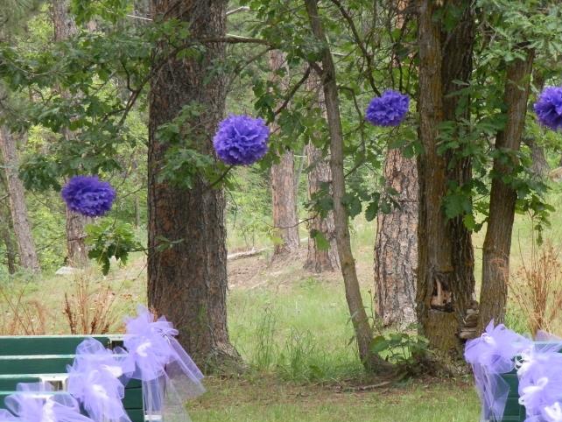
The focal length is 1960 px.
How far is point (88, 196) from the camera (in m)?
13.070
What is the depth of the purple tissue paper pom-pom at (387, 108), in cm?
1398.4
